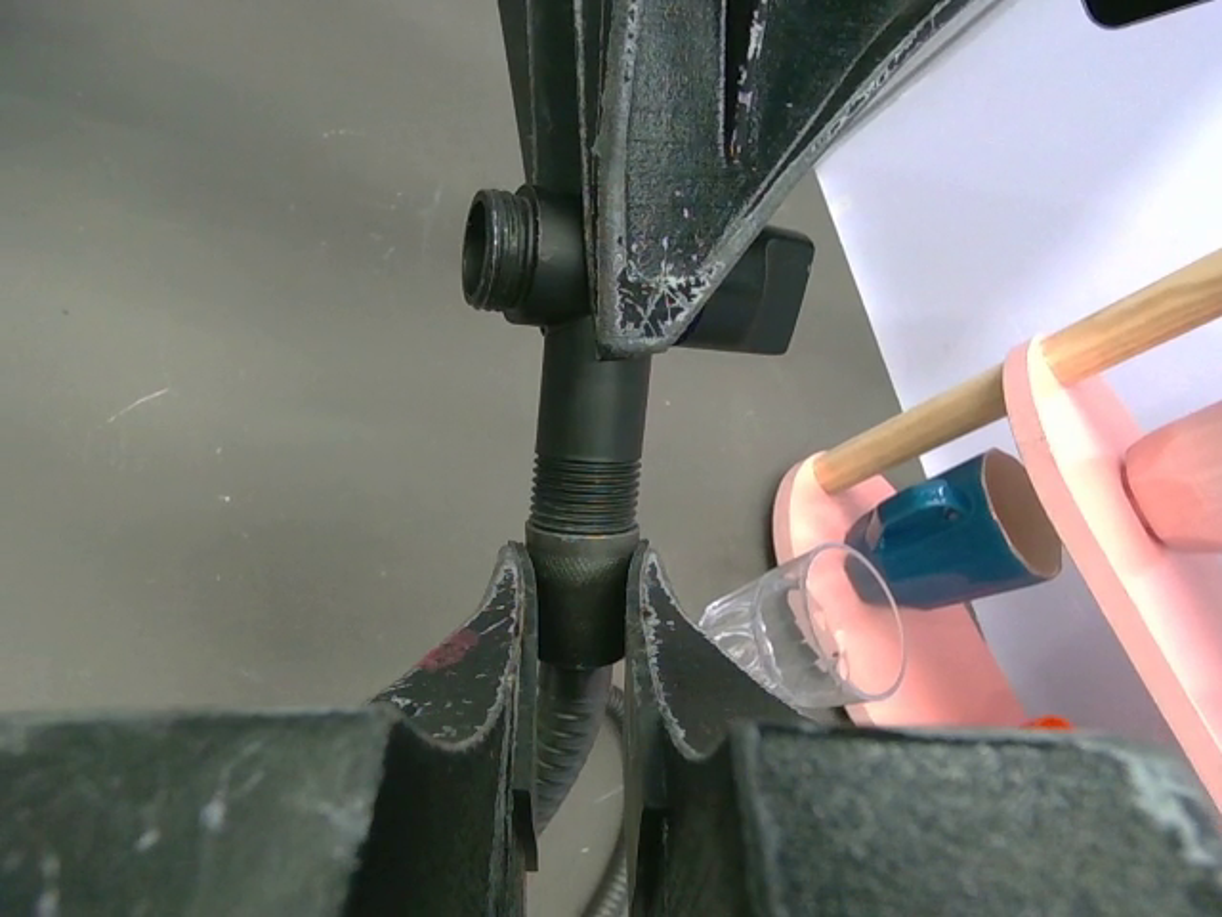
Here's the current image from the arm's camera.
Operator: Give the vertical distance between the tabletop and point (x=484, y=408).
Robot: Its height is 0.000 m.
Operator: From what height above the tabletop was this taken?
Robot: The camera is at 0.311 m.
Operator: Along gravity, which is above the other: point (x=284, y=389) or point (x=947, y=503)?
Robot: It's point (x=947, y=503).
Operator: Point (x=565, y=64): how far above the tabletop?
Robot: Its height is 0.249 m.
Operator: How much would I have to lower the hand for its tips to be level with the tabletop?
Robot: The tips are 0.197 m up.
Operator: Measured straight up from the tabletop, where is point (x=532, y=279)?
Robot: Its height is 0.233 m.
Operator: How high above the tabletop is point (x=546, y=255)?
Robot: It's 0.236 m up.
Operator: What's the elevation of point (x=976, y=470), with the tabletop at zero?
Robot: It's 0.138 m up.
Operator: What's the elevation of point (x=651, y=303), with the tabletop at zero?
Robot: Its height is 0.242 m.
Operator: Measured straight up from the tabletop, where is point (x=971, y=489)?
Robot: It's 0.135 m up.
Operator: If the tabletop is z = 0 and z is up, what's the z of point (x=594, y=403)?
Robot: It's 0.223 m up.
